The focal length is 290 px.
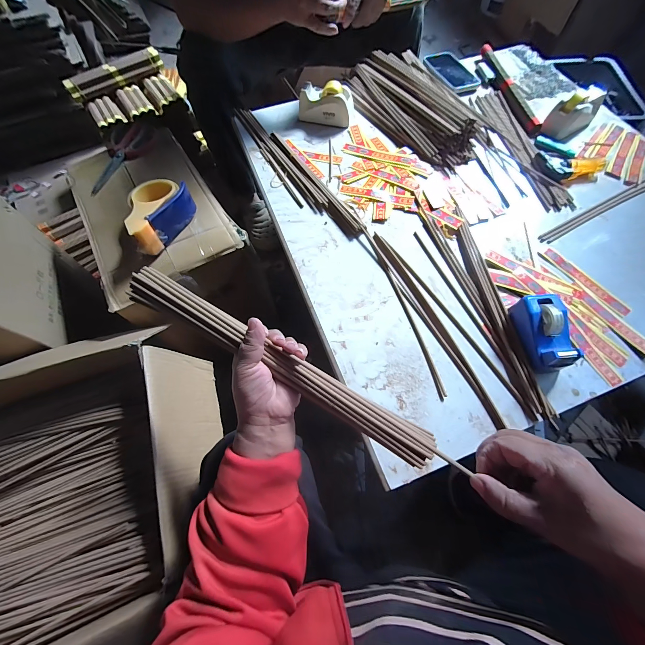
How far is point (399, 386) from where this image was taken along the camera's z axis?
0.402 metres

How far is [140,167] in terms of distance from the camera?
63.7 cm

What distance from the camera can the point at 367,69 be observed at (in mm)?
678

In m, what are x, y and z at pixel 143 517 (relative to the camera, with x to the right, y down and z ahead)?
(-0.251, 0.274, 0.406)

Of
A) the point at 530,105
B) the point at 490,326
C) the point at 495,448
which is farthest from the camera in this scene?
the point at 530,105

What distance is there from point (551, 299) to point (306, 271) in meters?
0.355

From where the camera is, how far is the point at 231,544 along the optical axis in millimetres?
256

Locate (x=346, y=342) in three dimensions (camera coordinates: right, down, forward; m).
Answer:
(0.036, 0.030, 0.430)

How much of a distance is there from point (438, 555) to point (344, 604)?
54.5 centimetres

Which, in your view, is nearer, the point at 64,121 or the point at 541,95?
the point at 541,95

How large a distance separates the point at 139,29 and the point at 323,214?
199.9cm

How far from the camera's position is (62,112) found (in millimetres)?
1163

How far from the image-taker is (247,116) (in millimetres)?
652

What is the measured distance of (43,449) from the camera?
0.484 metres

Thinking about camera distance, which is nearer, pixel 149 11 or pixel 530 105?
pixel 530 105

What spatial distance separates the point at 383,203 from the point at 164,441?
0.527 meters

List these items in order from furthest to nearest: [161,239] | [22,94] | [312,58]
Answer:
[22,94] > [312,58] > [161,239]

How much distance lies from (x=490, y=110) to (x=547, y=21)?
130.8 cm

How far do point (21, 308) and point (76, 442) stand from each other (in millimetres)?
289

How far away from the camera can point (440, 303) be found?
0.452 m

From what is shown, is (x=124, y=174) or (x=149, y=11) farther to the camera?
(x=149, y=11)

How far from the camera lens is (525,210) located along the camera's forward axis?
52.0cm

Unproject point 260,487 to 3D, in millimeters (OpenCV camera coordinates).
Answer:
(-58, 156, 273)
